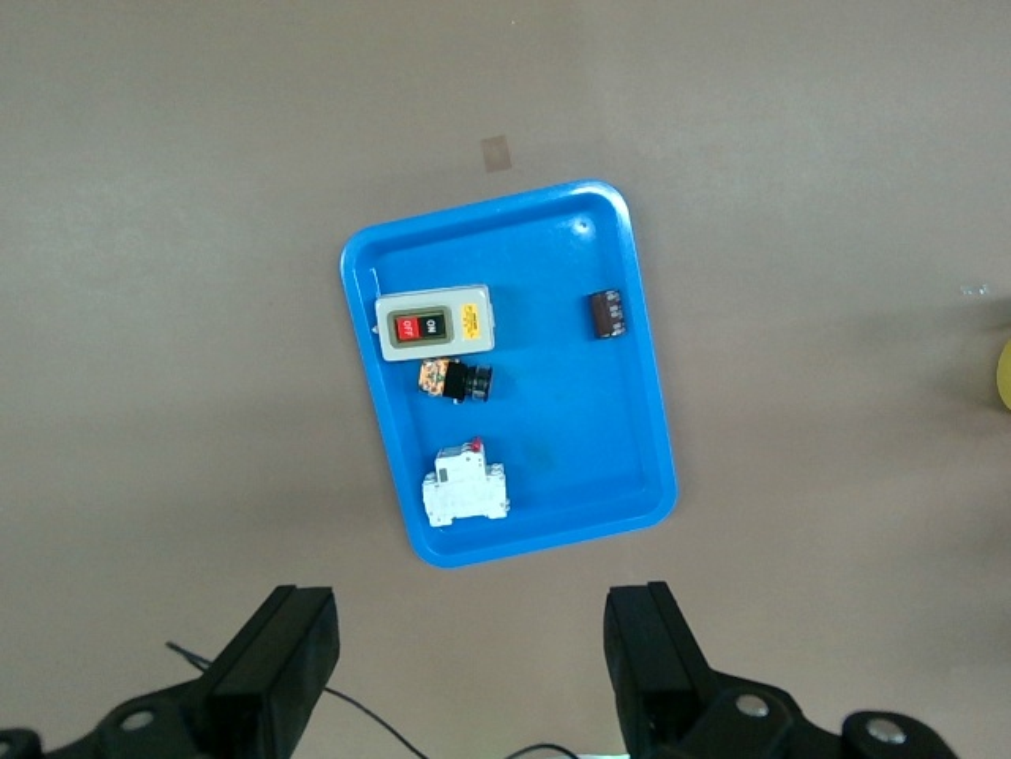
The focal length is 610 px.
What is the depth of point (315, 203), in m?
0.565
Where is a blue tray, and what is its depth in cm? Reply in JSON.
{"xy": [574, 422], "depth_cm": 60.6}
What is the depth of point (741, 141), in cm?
56.0
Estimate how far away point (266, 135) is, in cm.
55.4
